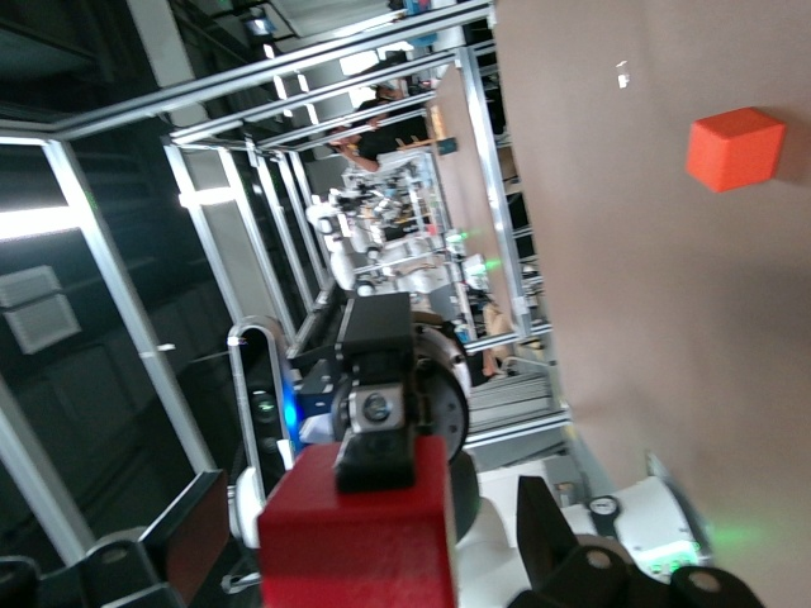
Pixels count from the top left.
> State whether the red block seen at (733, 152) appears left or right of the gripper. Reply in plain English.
Right.
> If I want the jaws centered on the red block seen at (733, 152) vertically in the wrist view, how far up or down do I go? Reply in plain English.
You need 15.9 centimeters up.
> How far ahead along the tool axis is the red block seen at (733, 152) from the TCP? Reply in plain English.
25.8 centimeters ahead.
